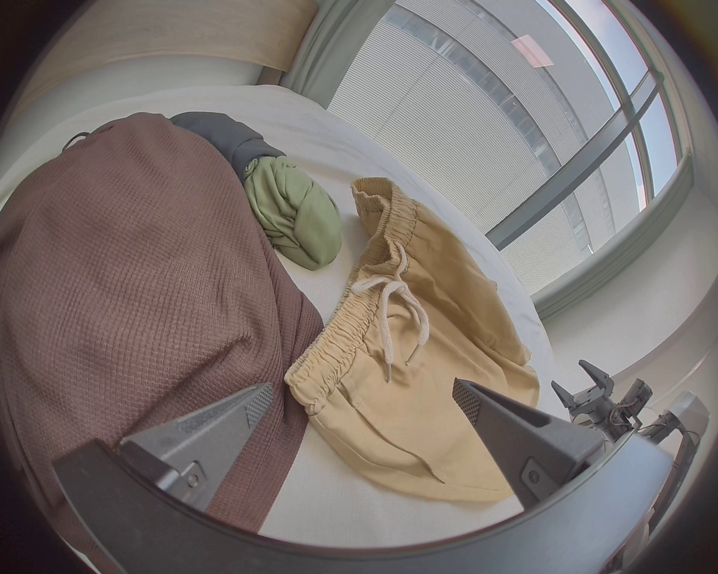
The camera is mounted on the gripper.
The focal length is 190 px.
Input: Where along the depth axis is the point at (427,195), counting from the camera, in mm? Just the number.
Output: 638
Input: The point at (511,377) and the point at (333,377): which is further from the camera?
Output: point at (511,377)
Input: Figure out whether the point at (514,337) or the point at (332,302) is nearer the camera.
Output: point at (332,302)
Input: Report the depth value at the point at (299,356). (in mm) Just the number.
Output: 125
